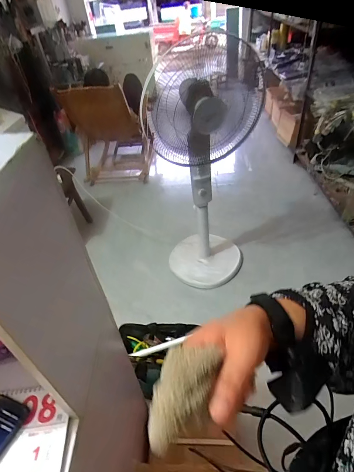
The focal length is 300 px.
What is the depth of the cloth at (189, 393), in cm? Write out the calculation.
Edges: (185, 345), (158, 457)
True span ≈ 8.0 cm
Span in the image = √((185 − 158)² + (457 − 345)²) = 115 px
Depth = focal length × true span ÷ span in the image = 300 × 8.0 ÷ 115 = 20.9 cm
